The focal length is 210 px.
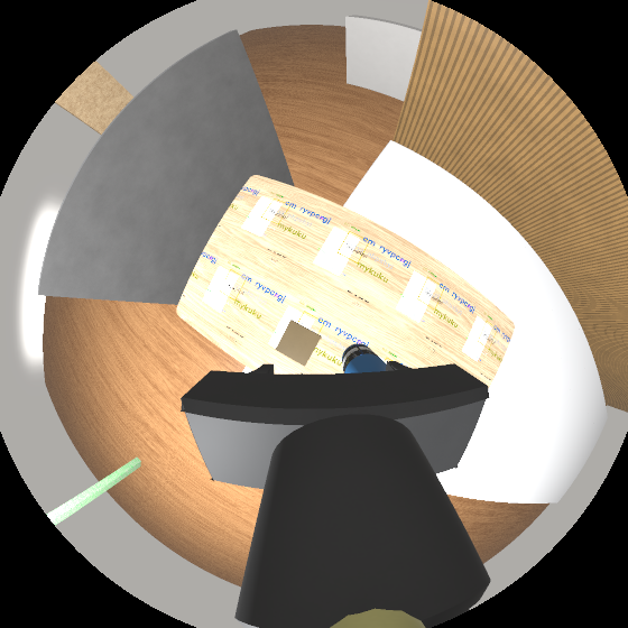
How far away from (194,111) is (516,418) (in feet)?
3.235

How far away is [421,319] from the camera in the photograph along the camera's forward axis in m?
0.314

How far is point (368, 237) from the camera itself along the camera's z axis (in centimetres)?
32.4

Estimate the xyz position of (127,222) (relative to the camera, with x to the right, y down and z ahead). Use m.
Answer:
(-0.378, -0.185, 0.271)

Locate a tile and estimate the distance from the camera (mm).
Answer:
[297,342], 326 mm

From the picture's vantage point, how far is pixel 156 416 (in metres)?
1.039

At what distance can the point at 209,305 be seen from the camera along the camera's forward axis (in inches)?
13.80

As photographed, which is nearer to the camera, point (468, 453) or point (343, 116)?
point (468, 453)

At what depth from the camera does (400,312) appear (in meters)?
0.318

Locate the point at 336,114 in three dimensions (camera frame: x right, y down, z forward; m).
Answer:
(0.153, -1.326, 0.932)

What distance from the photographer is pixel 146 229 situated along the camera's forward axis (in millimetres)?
328

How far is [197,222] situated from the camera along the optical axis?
471mm

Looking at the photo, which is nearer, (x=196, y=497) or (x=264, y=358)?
(x=264, y=358)

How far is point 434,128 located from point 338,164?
2.591 feet

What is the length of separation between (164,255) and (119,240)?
14.9cm

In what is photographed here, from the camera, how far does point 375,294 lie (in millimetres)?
322

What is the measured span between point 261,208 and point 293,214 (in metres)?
0.064

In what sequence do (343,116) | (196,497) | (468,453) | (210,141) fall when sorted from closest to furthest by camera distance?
(468,453)
(210,141)
(343,116)
(196,497)
